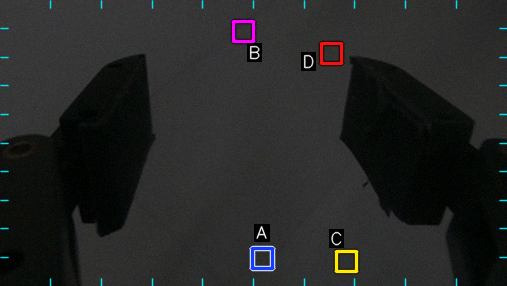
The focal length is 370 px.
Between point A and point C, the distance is 3.3 cm.
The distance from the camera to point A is 14.7 cm.
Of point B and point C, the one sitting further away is point B.
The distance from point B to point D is 5.0 cm.
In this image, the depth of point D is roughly 19.9 cm.
